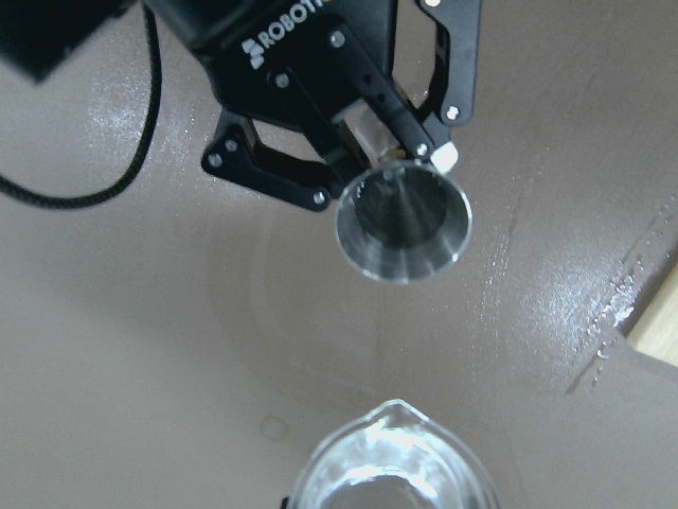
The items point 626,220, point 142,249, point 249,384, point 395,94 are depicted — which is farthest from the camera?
point 249,384

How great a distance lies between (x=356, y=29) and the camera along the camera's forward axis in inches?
6.92

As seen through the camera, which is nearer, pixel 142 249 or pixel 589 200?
pixel 589 200

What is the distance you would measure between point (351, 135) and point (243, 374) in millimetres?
343

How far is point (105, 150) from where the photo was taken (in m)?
0.436

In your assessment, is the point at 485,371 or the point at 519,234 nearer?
the point at 519,234

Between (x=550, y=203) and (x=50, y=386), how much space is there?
1.772 feet

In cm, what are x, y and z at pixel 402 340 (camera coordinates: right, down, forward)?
(5.7, 8.1, 45.1)

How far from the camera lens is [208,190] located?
43.3 cm

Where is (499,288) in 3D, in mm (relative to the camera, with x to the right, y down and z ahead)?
(136, 31, 419)

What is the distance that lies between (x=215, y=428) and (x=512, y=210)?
0.370m

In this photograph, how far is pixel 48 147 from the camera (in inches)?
17.49

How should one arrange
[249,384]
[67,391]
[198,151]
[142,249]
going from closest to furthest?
[198,151] < [142,249] < [249,384] < [67,391]

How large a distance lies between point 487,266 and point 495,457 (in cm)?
19.8

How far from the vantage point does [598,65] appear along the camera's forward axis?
0.353m

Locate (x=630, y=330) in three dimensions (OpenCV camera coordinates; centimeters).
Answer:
(24.5, 6.5, 41.2)

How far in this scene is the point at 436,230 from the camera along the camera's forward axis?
0.603 feet

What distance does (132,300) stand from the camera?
19.03 inches

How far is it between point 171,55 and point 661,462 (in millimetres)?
562

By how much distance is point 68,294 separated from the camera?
1.617ft

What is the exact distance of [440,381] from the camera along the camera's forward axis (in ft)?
1.501

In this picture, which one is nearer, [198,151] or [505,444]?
[198,151]

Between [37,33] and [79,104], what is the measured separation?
1.212 ft
